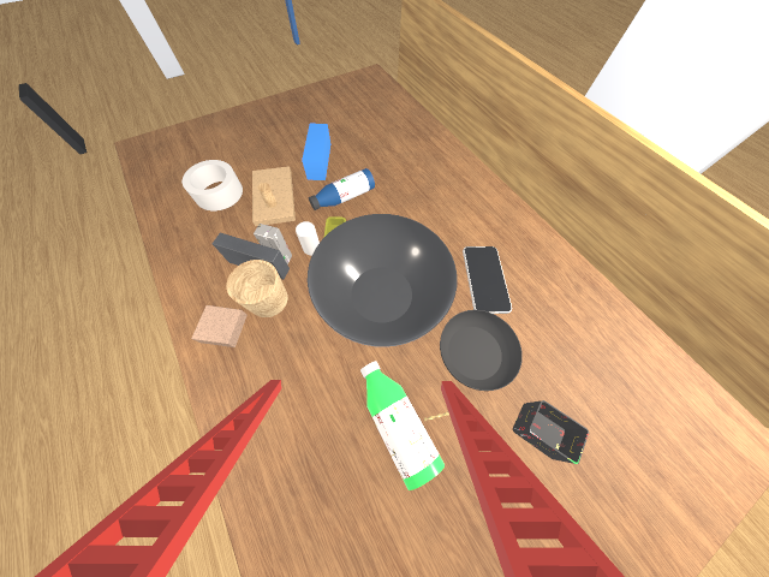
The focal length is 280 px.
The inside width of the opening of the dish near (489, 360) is 13.5 centimetres.
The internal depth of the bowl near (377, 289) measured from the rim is 8.6 centimetres.
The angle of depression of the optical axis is 64 degrees.
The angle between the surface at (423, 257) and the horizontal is 50 degrees.
